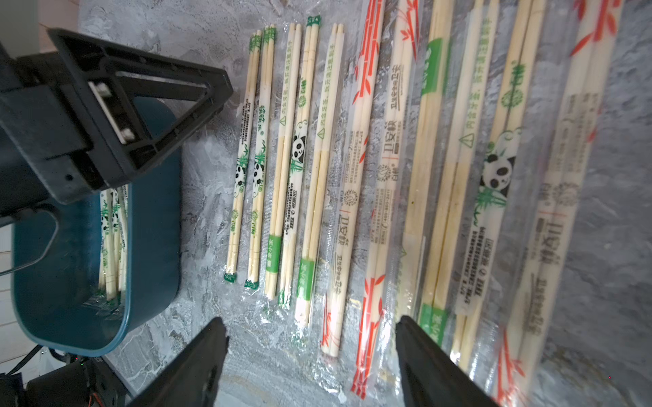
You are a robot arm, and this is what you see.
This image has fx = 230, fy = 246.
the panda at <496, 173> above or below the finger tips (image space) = Above.
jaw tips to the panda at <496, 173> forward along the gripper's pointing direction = 4 cm.
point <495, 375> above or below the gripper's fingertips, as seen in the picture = Below.
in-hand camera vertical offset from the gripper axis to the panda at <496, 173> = Up 5 cm.
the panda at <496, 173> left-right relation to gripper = Right.
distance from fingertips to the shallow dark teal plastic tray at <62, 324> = 31 cm.
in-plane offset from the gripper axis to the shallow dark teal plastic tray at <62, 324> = Left 26 cm, down 13 cm.
